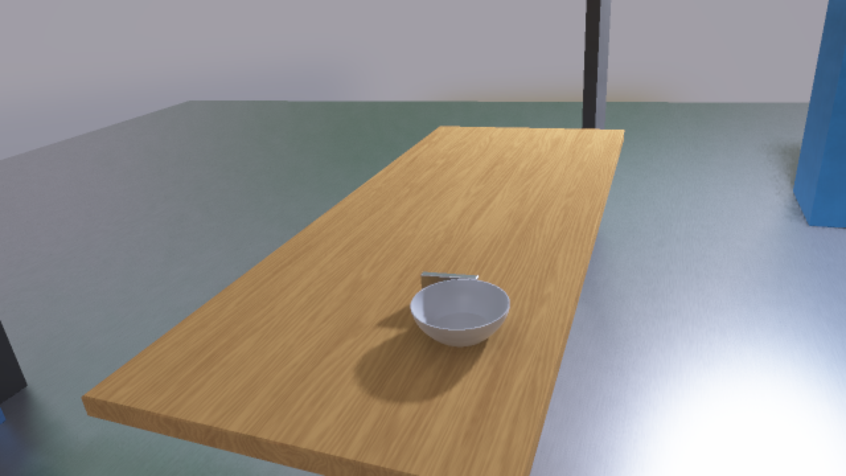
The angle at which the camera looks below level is 24°.
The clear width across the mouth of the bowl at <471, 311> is 12 centimetres.
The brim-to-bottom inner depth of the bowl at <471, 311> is 4 centimetres.
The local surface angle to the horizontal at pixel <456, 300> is 52°.
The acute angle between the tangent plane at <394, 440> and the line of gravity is 90°.
